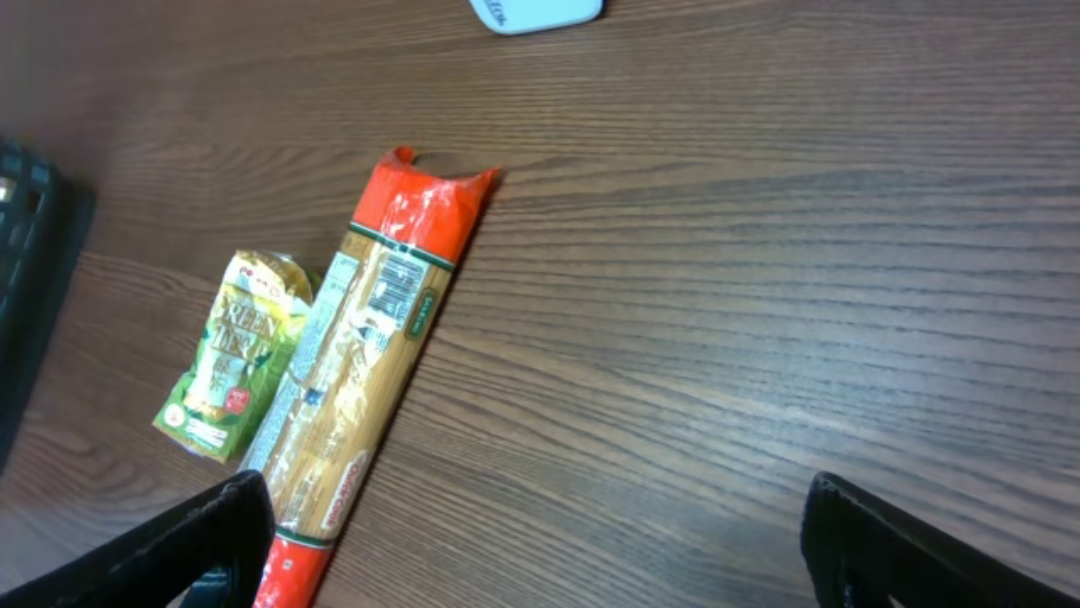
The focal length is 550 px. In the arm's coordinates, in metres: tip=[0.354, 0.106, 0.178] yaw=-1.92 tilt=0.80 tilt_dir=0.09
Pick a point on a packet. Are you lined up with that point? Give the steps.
Packet: pixel (211, 412)
Where the gripper would land if lowered straight down: (693, 476)
Gap right in the image: about -0.286 m
Gap up in the image: about 0.032 m
Image right, in the arm's axes = (cos(yaw), sin(yaw)) = (cos(-1.92), sin(-1.92)) = (-0.342, -0.940)
Image up, in the arm's axes = (-sin(yaw), cos(yaw)) = (0.940, -0.342)
Move = gap right * image right + gap up * image up = -0.286 * (-0.342, -0.940) + 0.032 * (0.940, -0.342) = (0.128, 0.258) m
Goal = tip + move = (0.354, 0.106) + (0.128, 0.258) = (0.482, 0.364) m
Distance to move = sqrt(0.128^2 + 0.258^2) = 0.288 m
Lined up (within 0.02 m)? 0.288 >= 0.02, so no
